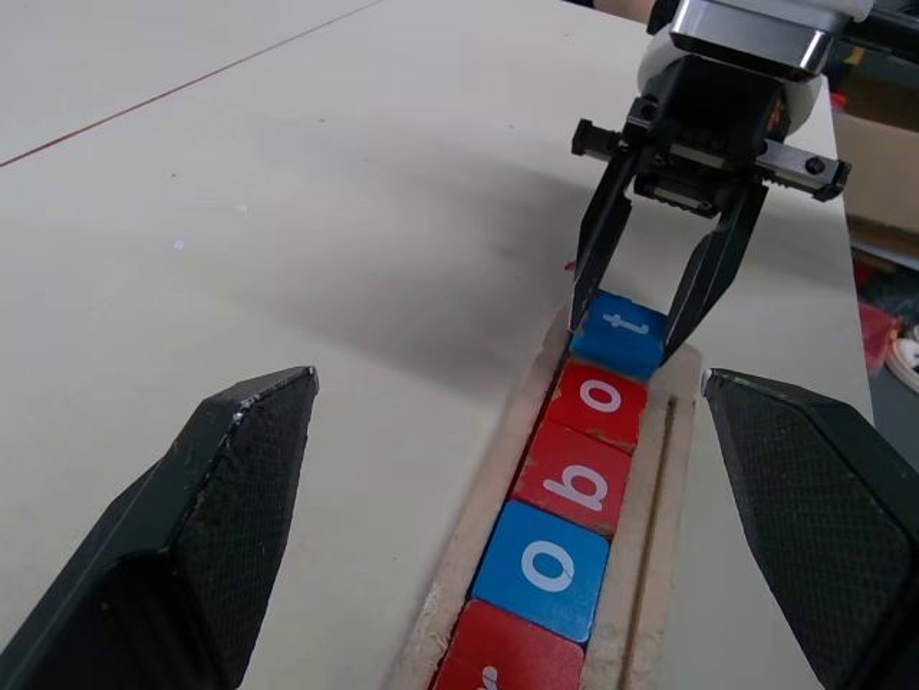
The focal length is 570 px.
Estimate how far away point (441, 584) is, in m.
0.150
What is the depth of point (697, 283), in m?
0.197
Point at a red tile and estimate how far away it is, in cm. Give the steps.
Location: (506, 659)
Edges: (451, 644), (577, 644)
Apparent size = 577 - 451 = 126 px
Actual size ≈ 3.1 cm
Distance from the camera = focal length · actual size / apparent size = 570 · 3.1 / 126 = 14.0 cm
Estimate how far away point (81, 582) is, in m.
0.054
